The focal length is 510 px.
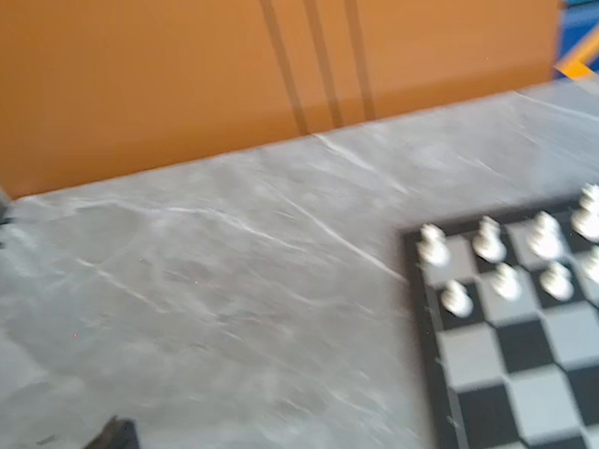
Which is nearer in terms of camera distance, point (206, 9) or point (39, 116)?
point (206, 9)

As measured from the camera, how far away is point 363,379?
0.375 meters

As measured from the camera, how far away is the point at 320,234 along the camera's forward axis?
45.8cm

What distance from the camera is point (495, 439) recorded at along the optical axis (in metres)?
0.309

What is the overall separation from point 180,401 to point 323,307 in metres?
0.115

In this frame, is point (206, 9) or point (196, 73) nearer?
point (206, 9)

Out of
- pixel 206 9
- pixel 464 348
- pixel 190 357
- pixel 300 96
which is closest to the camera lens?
pixel 464 348

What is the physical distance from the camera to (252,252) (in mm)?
466

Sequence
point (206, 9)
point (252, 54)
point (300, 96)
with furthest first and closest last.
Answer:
point (300, 96), point (252, 54), point (206, 9)

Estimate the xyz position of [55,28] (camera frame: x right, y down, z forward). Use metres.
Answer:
(-0.204, -0.159, 0.468)

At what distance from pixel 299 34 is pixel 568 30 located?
26.9cm

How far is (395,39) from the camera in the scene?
47.3cm

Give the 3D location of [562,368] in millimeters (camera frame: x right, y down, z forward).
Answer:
(169, 86, 318)

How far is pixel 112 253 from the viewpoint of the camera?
1.666 ft

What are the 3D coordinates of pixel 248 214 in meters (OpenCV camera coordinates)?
(-0.043, -0.011, 0.492)

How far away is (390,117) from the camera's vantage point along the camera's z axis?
21.35 inches

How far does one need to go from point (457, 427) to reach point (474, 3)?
340 millimetres

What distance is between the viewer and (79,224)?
53.9 cm

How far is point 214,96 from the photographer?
1.711 feet

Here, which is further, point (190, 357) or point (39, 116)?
point (39, 116)

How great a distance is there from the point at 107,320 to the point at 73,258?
0.268ft

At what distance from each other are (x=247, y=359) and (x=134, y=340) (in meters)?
0.098

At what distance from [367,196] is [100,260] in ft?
0.797
